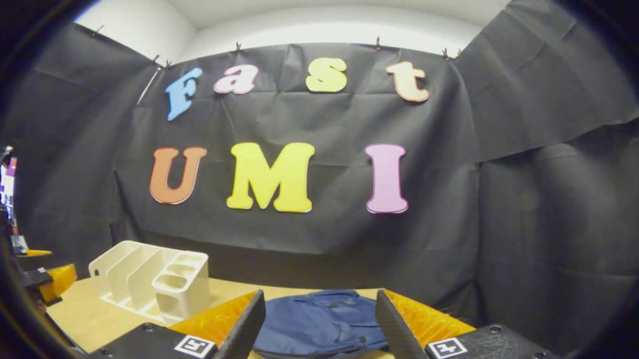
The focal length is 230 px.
Query: does pixel x=219, y=126 sit further than 200 cm away from the lens
Write 1 for yes and 0 for no.
Result: 0
Query: Checking: how far is pixel x=394, y=157 from my camera right now? Round it.
Result: around 89 cm
Query: Give me the range from the camera to pixel x=389, y=233. Round it.
Result: around 84 cm
